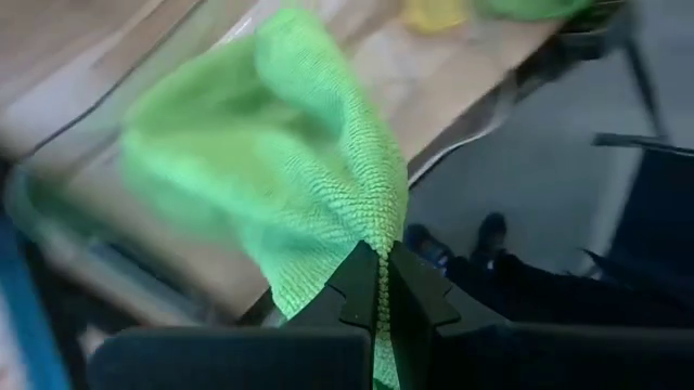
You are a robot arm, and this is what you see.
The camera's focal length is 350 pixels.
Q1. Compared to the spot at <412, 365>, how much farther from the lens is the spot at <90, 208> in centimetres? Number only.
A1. 20.6

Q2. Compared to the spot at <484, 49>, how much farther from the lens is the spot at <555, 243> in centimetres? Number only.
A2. 128.3

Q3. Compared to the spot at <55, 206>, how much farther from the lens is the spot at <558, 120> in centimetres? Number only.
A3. 116.3

